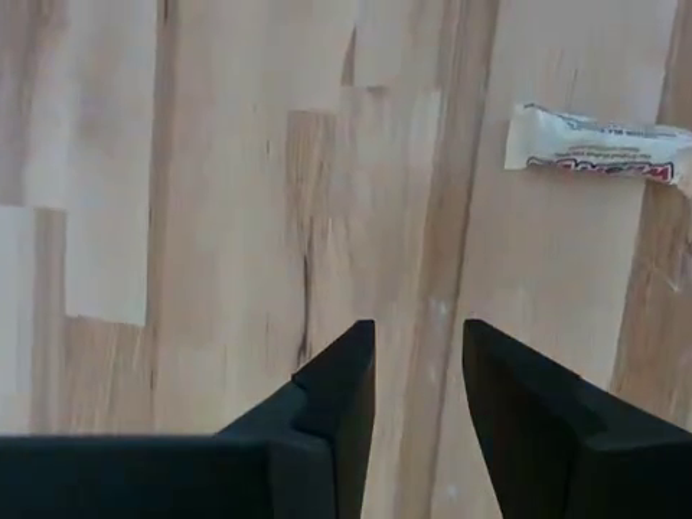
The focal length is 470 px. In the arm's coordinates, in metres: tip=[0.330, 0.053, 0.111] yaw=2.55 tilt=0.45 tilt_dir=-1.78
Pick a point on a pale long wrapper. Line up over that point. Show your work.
Pale long wrapper: at (671, 156)
Where the gripper would land: (447, 317)
Offset right in the image ≈ 0.094 m
Offset up in the image ≈ 0.067 m
Image right, in the arm's axes = (cos(yaw), sin(yaw)) = (cos(2.55), sin(2.55)) = (-0.830, 0.558)
Image up, in the arm's axes = (-sin(yaw), cos(yaw)) = (-0.558, -0.830)
Move = offset right × image right + offset up × image up = 0.094 × (-0.830, 0.558) + 0.067 × (-0.558, -0.830) = (-0.115, -0.003) m
Target = tip + move = (0.330, 0.053) + (-0.115, -0.003) = (0.215, 0.050) m
Distance to move = √((-0.115)² + (-0.003)²) = 0.115 m
Lined up before moving (within 0.02 m)? 0.115 ≥ 0.02, so no
